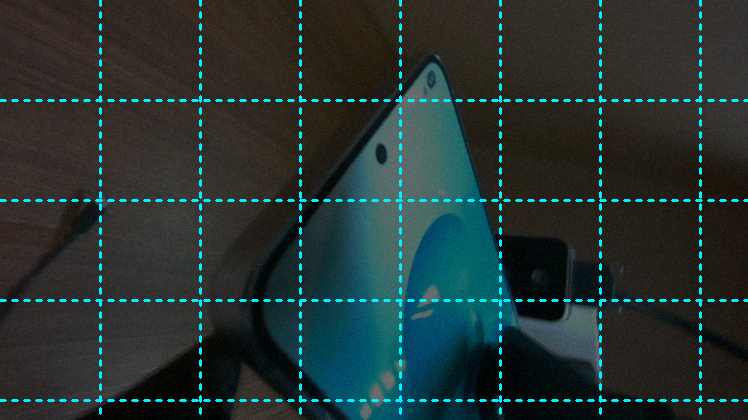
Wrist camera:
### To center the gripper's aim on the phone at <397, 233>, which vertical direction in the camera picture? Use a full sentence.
To point straight at the phone at <397, 233>, the robot's hand shifts in its camera picture up.

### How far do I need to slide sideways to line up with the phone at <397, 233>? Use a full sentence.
The side-to-side move that centers the gripper on the phone at <397, 233> is 0.005m to the right.

